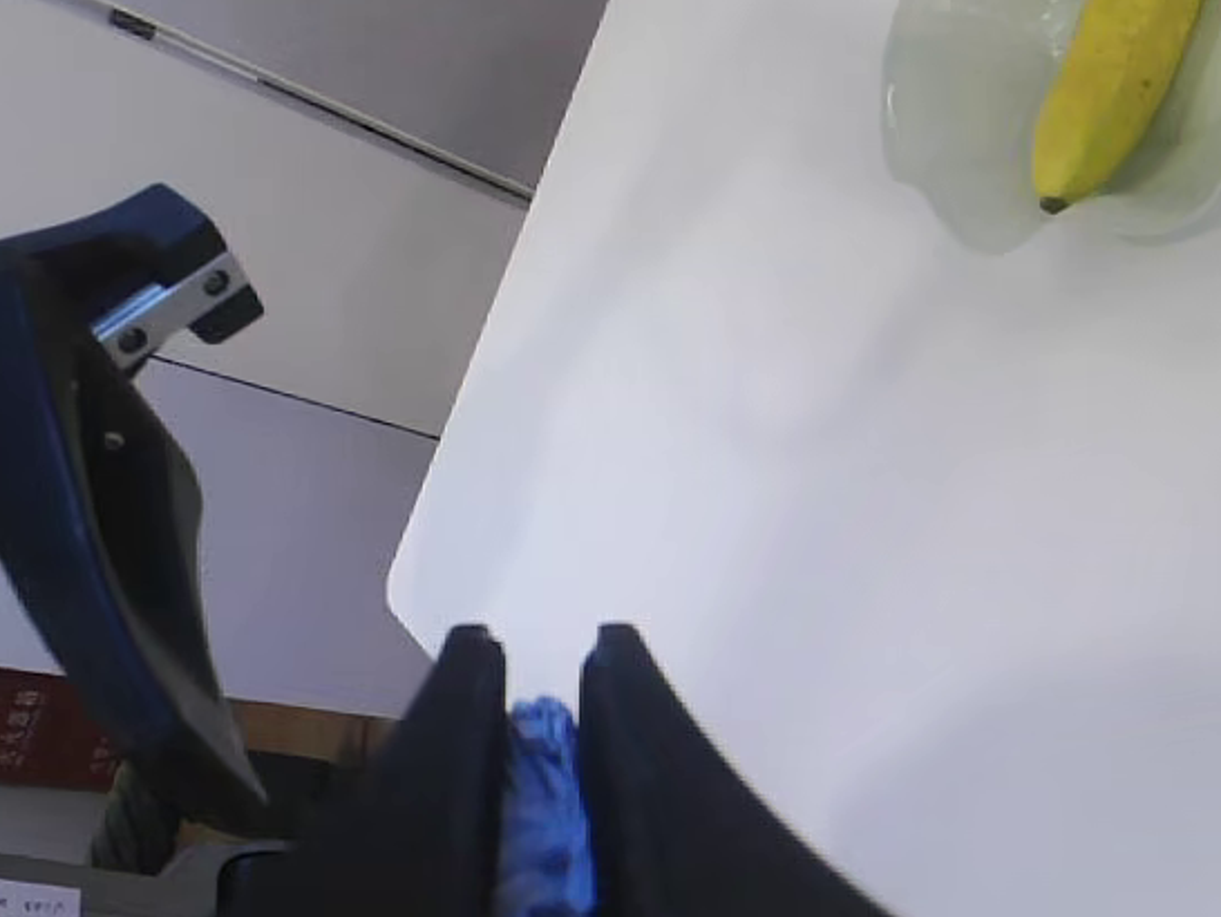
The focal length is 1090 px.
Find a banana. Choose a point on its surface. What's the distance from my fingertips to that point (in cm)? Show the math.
Where the fingertips would meet: pixel (537, 657), depth ≈ 12.1 cm
Banana: pixel (1114, 48), depth ≈ 43.4 cm
Forward = object depth - fingertip depth = 43.4 - 12.1 = 31.3 cm
Right of the fingertips ≈ 22.3 cm
Down from the fingertips ≈ -17.4 cm
Distance = sqrt(forward^2 + right^2 + down^2) = sqrt(31.3^2 + 22.3^2 + (-17.4)^2) = 42.2 cm
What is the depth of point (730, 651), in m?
0.568
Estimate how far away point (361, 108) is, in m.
1.394
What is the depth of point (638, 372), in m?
0.707
